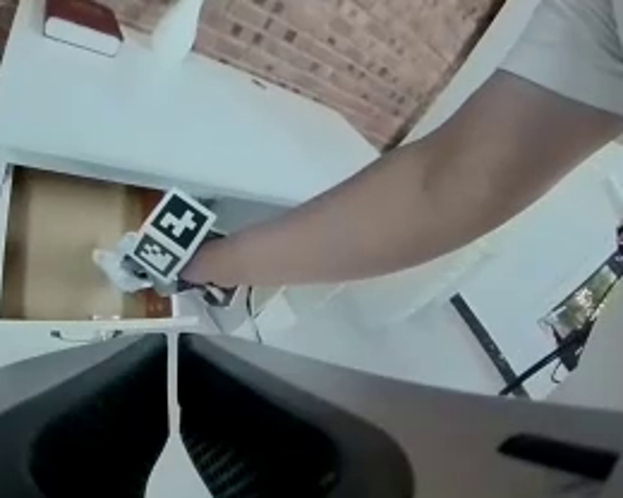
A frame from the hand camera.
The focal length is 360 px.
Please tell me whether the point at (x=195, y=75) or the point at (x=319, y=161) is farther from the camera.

the point at (x=319, y=161)

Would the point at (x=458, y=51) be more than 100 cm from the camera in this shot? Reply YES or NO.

YES

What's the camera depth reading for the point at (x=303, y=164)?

roughly 89.9 cm

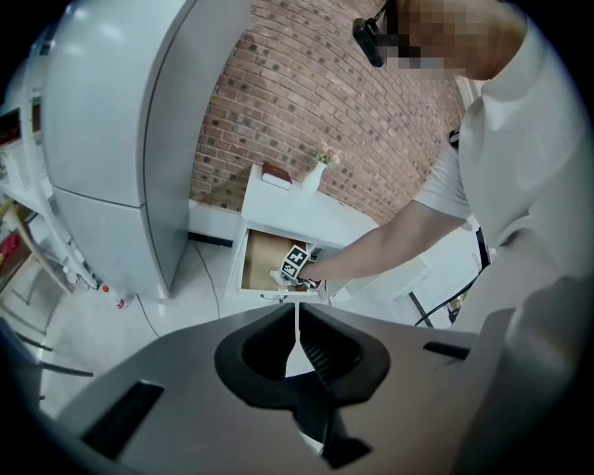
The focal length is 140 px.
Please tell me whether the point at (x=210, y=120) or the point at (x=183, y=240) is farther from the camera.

the point at (x=183, y=240)

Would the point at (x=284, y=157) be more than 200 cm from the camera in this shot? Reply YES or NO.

NO

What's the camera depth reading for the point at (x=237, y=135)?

roughly 74.1 cm

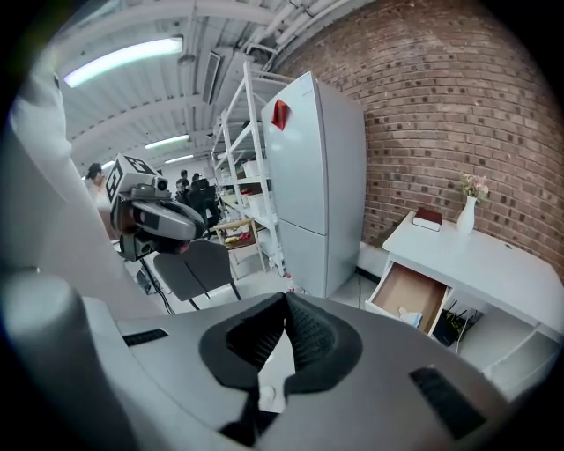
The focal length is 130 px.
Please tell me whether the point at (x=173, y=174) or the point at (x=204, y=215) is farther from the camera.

the point at (x=173, y=174)

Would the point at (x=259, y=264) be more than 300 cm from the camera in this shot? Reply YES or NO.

NO

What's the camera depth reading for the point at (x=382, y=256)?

roughly 110.4 cm

